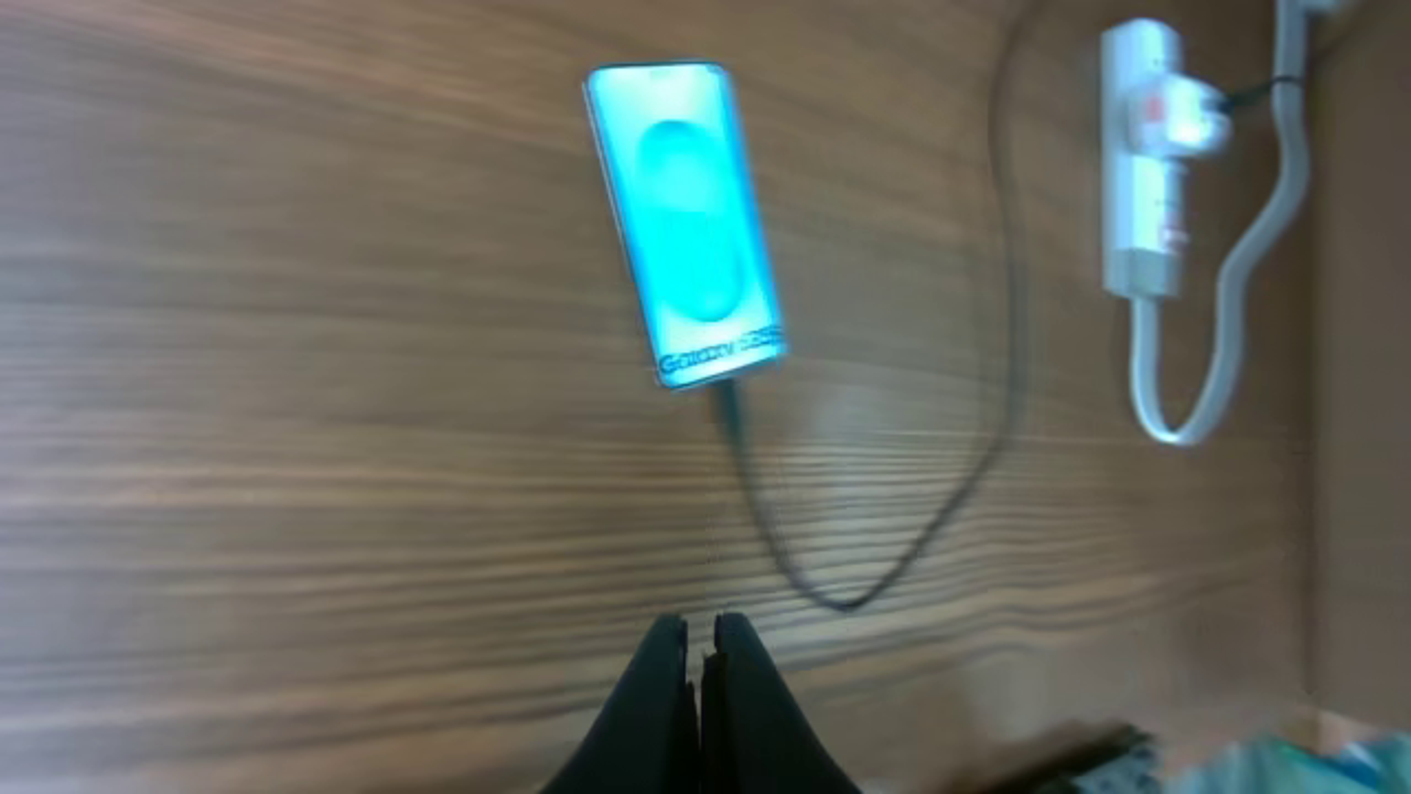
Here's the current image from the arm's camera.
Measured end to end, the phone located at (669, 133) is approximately 6 inches.
